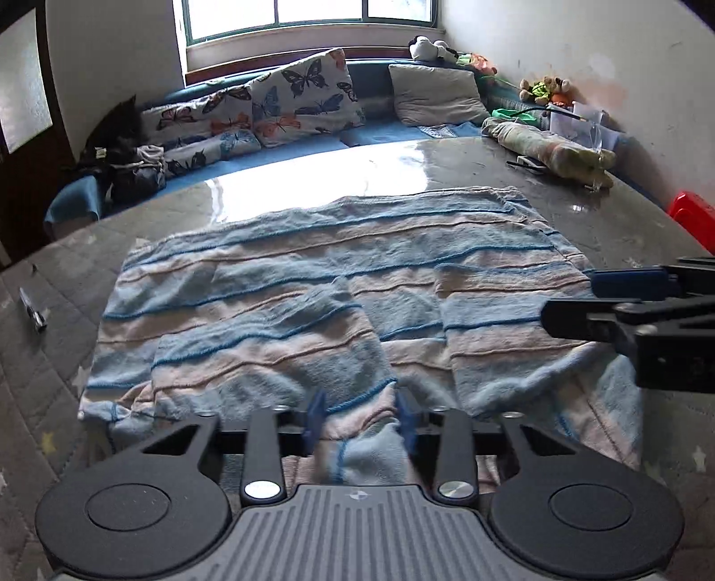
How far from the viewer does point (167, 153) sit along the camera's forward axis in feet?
4.04

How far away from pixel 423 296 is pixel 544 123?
1.88 meters

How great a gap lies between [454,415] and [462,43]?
9.627 feet

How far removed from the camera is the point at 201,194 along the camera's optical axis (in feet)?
1.18

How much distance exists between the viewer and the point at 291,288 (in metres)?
0.23

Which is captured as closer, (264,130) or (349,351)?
(349,351)

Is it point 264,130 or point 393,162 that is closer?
point 393,162

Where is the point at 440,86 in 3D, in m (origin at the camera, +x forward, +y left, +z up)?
(1.575, -0.470, 1.336)

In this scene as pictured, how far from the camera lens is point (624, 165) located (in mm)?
1193

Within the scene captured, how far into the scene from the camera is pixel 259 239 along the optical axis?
10.84 inches

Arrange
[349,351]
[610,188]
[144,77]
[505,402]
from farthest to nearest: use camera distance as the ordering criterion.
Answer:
[144,77], [610,188], [349,351], [505,402]

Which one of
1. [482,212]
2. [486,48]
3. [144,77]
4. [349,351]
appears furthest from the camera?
[486,48]

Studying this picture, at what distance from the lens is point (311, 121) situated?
146.2cm

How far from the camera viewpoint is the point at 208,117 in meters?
1.29

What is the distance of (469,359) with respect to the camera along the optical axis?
176 millimetres

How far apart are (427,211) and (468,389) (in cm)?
18.9

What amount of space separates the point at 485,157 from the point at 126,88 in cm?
188.8

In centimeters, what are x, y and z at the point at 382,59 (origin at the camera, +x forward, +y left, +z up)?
(159.2, -13.2, 155.9)

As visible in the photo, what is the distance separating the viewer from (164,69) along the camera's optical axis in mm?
1179

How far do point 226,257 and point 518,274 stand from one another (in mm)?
235

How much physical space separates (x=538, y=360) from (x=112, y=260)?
38.8 centimetres

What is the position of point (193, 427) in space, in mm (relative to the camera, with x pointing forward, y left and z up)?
(84, 49, -33)

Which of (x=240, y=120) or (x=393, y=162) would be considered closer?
(x=393, y=162)
